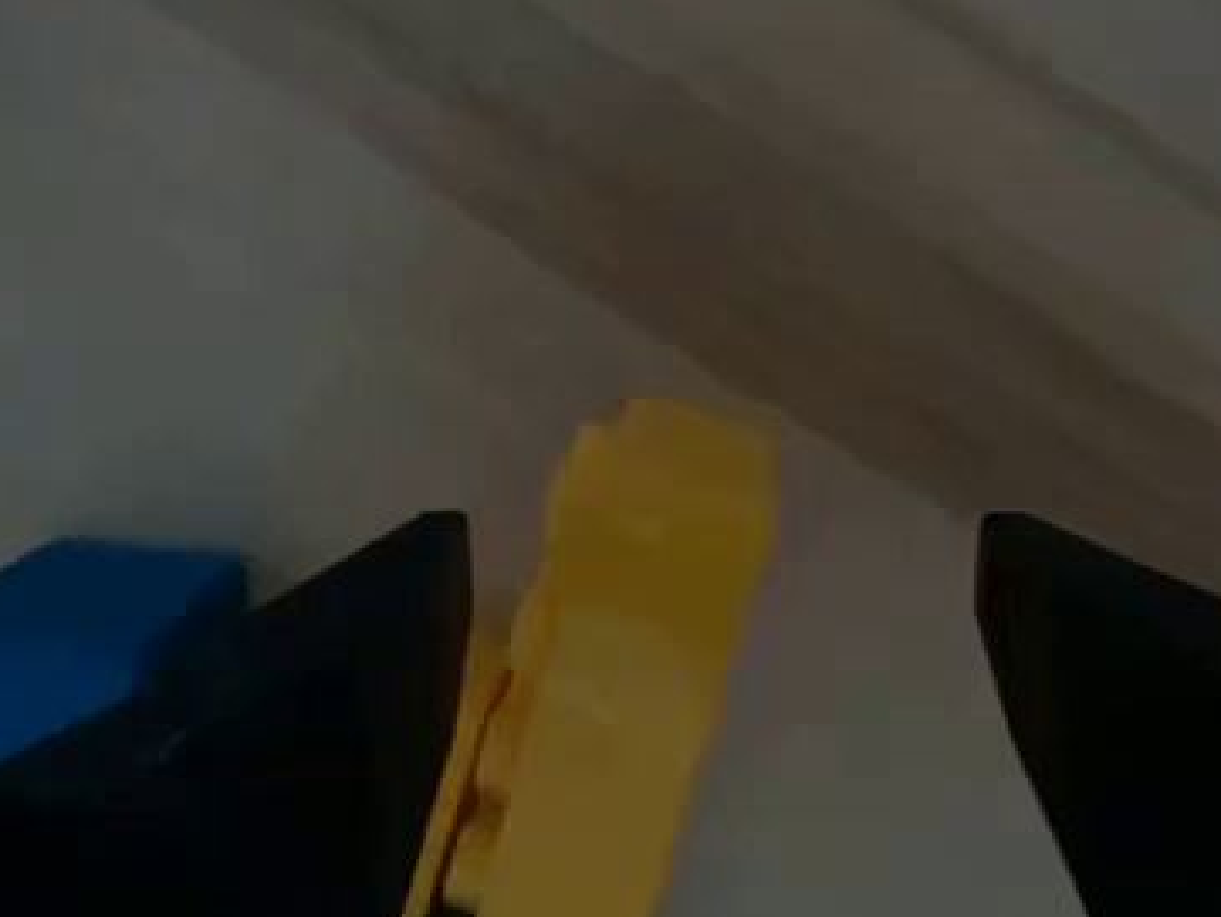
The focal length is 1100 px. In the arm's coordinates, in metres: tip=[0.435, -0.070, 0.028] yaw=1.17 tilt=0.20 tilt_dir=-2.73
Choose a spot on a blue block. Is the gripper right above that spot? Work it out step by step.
Blue block: pixel (45, 644)
Spot straight below the gripper: (739, 537)
Offset right in the image ~ -0.079 m
Offset up in the image ~ -0.017 m
Image right, in the arm's axes = (cos(yaw), sin(yaw)) = (cos(1.17), sin(1.17)) = (0.390, 0.921)
Image up, in the arm's axes = (-sin(yaw), cos(yaw)) = (-0.921, 0.390)
Move = offset right * image right + offset up * image up = -0.079 * (0.390, 0.921) + (-0.017) * (-0.921, 0.390) = (-0.015, -0.079) m
Goal = tip + move = (0.435, -0.070) + (-0.015, -0.079) = (0.420, -0.149) m
Distance to move = sqrt((-0.015)**2 + (-0.079)**2) = 0.080 m
Lined up (within 0.02 m)? 0.080 >= 0.02, so no
